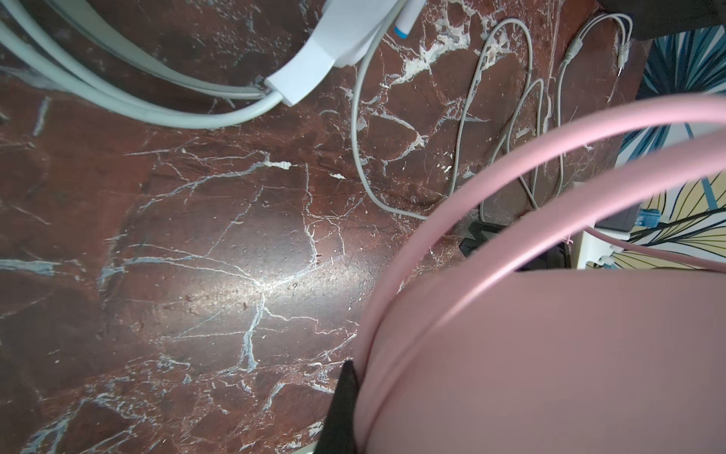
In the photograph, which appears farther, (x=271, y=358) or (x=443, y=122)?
(x=443, y=122)

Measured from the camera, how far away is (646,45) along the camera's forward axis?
0.473m

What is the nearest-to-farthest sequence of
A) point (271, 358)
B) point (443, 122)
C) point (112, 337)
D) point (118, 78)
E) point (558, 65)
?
point (118, 78)
point (112, 337)
point (271, 358)
point (443, 122)
point (558, 65)

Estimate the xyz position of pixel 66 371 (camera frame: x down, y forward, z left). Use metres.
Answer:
(0.094, 0.176, 0.206)

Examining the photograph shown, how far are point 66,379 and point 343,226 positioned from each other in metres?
0.226

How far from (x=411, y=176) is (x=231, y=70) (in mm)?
186

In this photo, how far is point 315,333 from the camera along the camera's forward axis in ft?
0.885

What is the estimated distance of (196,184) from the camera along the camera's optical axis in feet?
0.612

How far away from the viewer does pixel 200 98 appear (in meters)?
0.175

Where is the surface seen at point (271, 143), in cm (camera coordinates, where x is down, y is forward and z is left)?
(-6.3, 20.4, 7.3)

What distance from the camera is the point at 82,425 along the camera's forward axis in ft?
0.619

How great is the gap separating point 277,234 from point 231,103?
10.1 cm

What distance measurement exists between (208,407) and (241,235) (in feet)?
0.510

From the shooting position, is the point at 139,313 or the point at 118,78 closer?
the point at 118,78

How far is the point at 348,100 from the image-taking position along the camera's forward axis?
225 mm

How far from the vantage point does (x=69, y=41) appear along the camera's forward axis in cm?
14.1

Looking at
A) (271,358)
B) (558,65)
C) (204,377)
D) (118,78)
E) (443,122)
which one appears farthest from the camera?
(558,65)

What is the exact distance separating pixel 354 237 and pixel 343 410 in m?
0.199

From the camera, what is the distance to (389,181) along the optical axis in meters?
0.268

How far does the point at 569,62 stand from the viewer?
14.05 inches

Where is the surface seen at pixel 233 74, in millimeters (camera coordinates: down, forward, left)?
(-101, 181, 92)

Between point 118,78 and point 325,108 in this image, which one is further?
point 325,108

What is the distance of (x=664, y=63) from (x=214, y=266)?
86.0 cm
